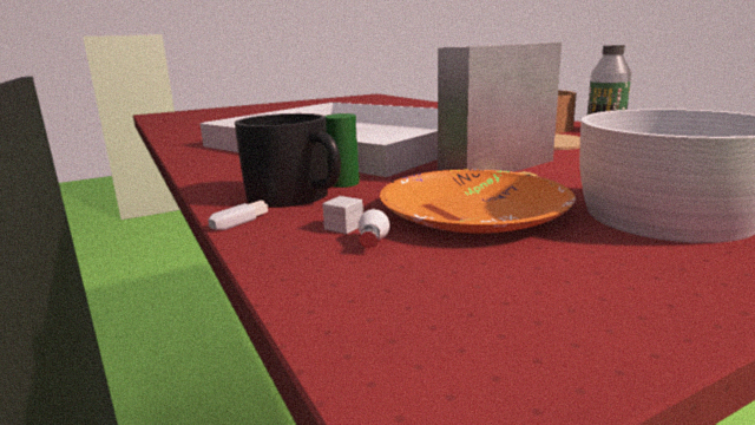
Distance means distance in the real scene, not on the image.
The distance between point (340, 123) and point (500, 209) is 182 mm.
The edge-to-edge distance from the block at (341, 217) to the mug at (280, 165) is 40 mm.
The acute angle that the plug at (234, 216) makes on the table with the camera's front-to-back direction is 39°.
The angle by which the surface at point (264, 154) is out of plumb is 1°.
